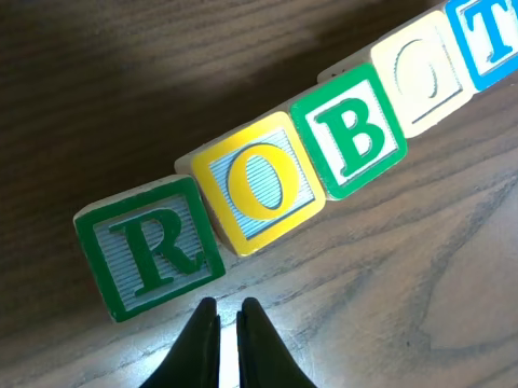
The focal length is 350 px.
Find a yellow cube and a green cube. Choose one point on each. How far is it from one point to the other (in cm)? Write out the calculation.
Yellow cube: pixel (250, 168), depth ≈ 9.0 cm
Green cube: pixel (145, 235), depth ≈ 8.4 cm
Offset in the image plane ≈ 3.0 cm
Depth offset = 9.0 - 8.4 = 0.6 cm
Total distance = sqrt(offset in the image plane^2 + depth offset^2) = sqrt(3.0^2 + 0.6^2) = 3.1 cm
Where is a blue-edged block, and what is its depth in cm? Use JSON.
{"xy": [490, 27], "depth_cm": 10.9}
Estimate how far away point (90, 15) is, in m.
0.104
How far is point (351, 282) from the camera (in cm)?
13.6
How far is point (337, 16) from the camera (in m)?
0.127
